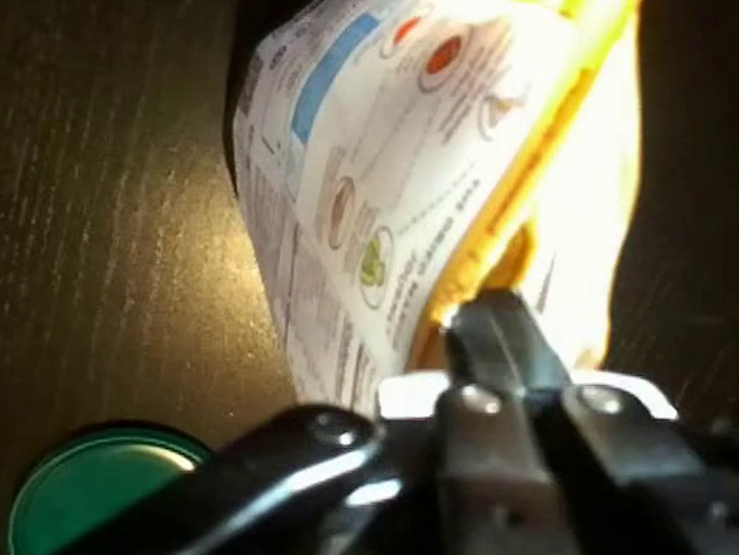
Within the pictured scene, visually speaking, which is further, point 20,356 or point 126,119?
point 20,356

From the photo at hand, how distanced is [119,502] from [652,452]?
0.295 metres

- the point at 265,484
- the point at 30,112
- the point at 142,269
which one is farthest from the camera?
the point at 142,269

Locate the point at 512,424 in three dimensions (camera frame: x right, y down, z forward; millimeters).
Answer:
(16, 17, 124)

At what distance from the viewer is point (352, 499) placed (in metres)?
0.119

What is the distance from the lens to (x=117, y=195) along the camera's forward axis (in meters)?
0.337

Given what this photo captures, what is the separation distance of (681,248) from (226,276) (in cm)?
15.8

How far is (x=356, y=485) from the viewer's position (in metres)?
0.118

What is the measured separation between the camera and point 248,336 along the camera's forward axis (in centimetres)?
36.3

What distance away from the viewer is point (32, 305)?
1.142 feet

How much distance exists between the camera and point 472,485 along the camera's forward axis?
0.104 m

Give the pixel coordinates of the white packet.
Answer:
(346, 165)

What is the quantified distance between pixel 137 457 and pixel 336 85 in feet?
0.612

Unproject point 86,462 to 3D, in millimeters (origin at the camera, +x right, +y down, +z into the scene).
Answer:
(-101, 66, 370)

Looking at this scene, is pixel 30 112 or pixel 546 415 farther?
pixel 30 112

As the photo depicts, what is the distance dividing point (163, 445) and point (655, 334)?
180mm

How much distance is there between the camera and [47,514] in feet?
1.235

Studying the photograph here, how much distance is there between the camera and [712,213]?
1.212 ft
